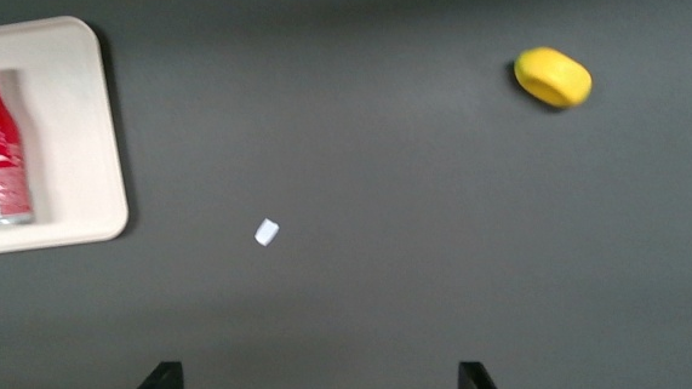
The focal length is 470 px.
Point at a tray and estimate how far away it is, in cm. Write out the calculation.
Position in the image: (46, 61)
Endpoints: (14, 25), (41, 246)
Span in the image = sqrt((41 - 14)**2 + (246 - 25)**2) = 223 px
Physical span ~ 27.3 cm
Depth = focal length * physical span / span in the image = 470 * 27.3 / 223 = 57.5 cm
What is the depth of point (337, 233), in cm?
56.8
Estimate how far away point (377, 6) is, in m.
0.544
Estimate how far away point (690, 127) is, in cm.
54.1
